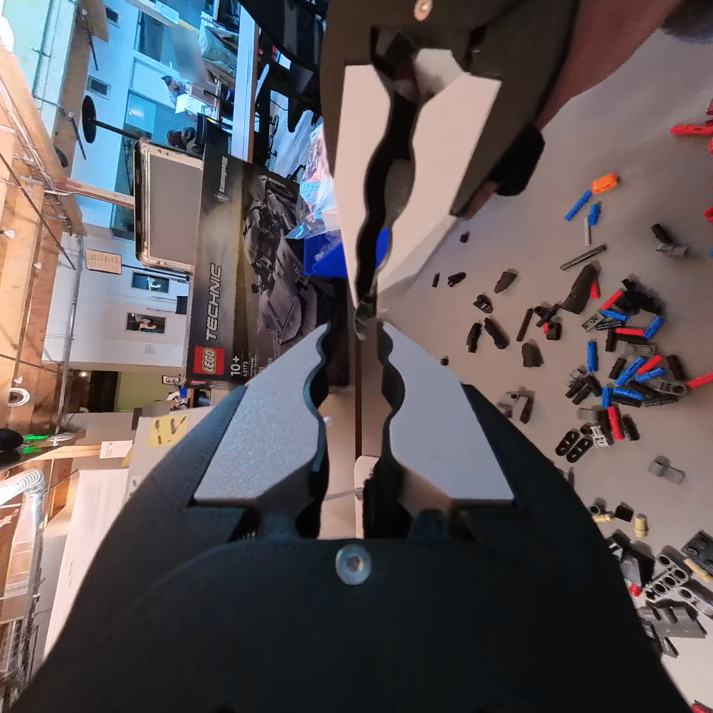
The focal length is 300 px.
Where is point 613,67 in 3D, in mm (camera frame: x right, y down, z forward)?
(103, -116, 120)

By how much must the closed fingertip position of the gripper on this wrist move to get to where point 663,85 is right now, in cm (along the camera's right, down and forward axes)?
(21.8, -17.7, 6.1)

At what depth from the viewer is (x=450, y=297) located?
0.362 m

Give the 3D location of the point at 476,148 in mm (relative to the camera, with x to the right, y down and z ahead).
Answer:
(42, -73, 105)

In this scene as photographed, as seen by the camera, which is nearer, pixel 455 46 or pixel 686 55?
pixel 455 46

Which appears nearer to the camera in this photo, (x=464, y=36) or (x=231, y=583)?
(x=231, y=583)

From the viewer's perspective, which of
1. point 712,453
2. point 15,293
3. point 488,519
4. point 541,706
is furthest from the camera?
point 15,293

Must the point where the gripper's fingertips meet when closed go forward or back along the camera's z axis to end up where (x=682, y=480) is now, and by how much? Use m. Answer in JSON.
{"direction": "forward", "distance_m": 0.038}

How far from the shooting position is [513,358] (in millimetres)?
290

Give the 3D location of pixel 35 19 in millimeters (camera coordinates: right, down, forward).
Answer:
(-5265, -5534, 4912)

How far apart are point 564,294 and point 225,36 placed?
549.0cm

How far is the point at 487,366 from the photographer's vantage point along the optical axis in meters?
0.311

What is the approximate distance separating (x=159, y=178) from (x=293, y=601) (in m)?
0.835

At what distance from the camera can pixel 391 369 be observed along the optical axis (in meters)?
0.101

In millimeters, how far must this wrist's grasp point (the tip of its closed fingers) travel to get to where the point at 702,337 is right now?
219

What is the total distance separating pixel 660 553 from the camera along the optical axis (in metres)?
0.189

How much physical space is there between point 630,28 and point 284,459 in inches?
7.46

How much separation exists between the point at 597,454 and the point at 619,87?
28.6cm

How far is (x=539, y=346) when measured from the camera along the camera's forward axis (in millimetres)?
270

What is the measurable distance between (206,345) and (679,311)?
0.486 meters

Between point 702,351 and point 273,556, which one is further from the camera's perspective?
point 702,351

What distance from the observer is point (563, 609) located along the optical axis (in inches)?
1.74

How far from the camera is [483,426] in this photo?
0.261 feet

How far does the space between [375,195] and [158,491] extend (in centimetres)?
13.8

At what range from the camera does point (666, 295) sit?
20.3 centimetres

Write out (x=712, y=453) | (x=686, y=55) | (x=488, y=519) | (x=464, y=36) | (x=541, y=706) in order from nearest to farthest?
(x=541, y=706) → (x=488, y=519) → (x=464, y=36) → (x=712, y=453) → (x=686, y=55)

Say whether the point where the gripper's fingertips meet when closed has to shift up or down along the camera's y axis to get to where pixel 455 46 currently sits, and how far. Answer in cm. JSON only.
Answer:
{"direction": "up", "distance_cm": 8.8}
